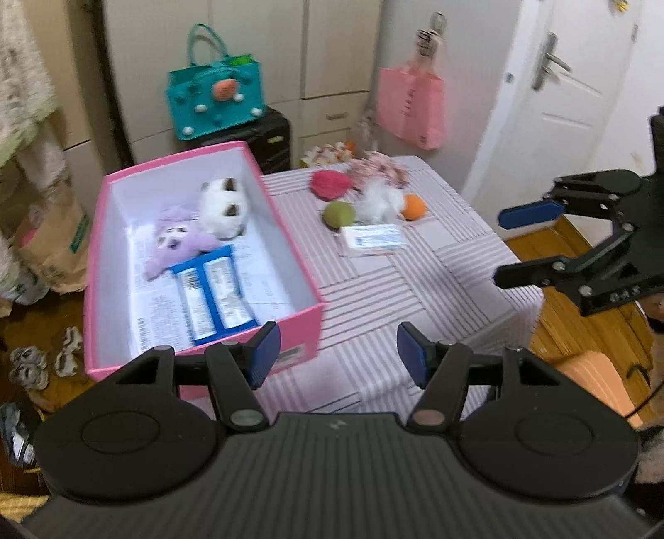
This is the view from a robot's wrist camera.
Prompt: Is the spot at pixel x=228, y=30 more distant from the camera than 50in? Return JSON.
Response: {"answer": false}

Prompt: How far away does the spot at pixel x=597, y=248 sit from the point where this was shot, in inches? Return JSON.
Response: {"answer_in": 5.3}

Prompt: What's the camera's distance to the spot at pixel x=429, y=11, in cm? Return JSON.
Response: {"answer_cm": 82.0}

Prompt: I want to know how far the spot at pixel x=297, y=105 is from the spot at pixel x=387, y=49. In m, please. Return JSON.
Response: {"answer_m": 0.460}

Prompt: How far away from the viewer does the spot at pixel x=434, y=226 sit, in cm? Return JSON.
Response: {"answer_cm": 48.2}

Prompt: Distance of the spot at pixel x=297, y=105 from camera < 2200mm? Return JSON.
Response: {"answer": true}

